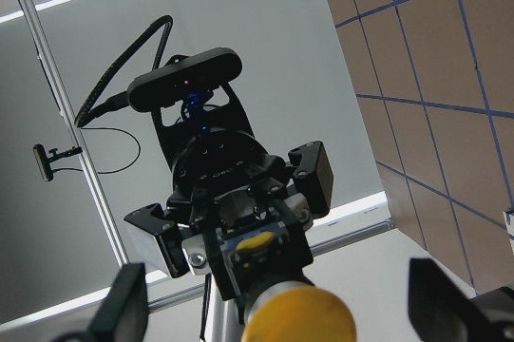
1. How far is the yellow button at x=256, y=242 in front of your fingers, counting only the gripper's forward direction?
21 mm
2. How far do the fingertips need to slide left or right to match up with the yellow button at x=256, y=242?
6 mm left
